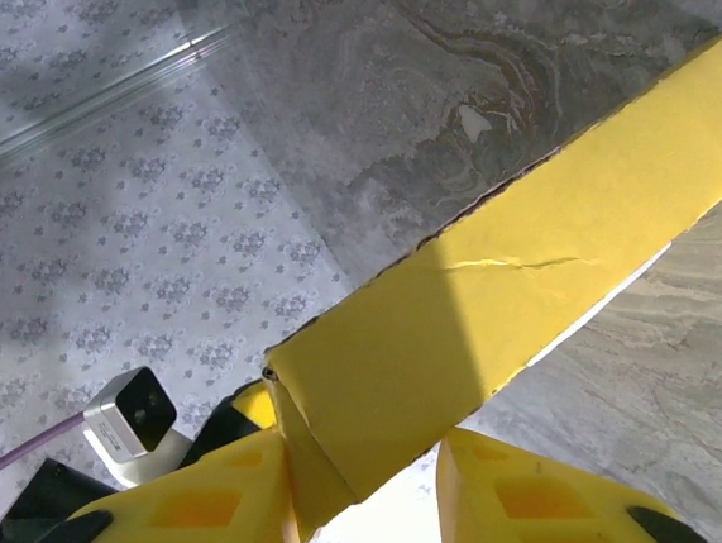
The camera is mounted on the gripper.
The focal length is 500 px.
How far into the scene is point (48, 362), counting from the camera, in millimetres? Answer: Maybe 696mm.
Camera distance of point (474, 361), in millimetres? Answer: Close to 96mm.
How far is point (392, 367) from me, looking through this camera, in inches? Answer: 3.6in or so.
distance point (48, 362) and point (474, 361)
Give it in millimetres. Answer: 767mm
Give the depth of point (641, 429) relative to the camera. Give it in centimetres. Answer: The depth is 25.5cm.
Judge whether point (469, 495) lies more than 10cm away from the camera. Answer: No
